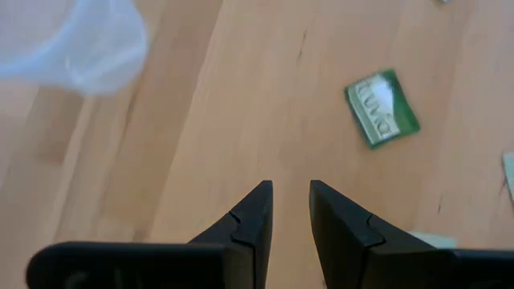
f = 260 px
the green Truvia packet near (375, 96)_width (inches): 1.5
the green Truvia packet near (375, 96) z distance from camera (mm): 194
